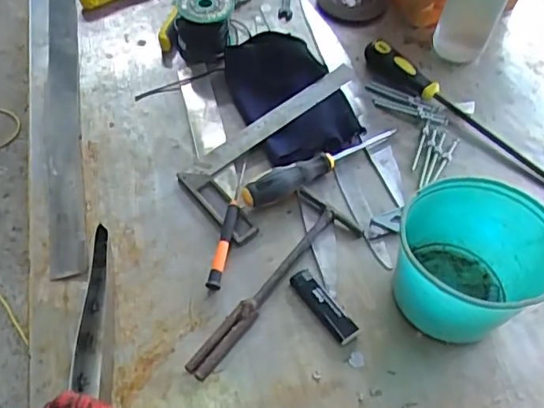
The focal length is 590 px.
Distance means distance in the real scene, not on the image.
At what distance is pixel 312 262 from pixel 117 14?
0.484m

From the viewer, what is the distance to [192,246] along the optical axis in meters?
0.595

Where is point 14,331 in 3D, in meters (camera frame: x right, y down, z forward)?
(-0.586, 0.292, 1.304)

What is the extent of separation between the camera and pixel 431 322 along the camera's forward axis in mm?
535

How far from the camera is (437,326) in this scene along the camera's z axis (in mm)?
535

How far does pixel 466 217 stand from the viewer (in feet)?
1.868

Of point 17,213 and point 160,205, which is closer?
point 160,205

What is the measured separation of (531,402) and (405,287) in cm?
14.8

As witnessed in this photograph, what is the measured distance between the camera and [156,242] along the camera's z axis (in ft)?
1.969

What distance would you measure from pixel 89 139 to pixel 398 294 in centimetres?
38.5

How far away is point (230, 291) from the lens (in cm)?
56.7

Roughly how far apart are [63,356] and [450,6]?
2.025ft

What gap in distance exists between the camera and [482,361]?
21.71 inches

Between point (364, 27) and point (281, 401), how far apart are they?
52.6cm

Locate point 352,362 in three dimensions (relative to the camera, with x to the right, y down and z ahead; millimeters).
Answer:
(73, 145, 542)

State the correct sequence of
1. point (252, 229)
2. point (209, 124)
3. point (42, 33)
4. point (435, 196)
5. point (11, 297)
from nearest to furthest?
point (435, 196)
point (252, 229)
point (209, 124)
point (42, 33)
point (11, 297)

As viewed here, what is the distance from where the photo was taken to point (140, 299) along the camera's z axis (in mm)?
561

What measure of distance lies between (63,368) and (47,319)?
5.3 cm

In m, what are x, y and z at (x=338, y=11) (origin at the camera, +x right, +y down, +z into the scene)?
(0.097, -0.281, 0.864)

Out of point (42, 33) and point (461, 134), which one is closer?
point (461, 134)

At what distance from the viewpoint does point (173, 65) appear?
29.32 inches

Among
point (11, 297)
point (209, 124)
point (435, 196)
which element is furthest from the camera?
point (11, 297)

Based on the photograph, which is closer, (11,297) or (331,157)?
(331,157)
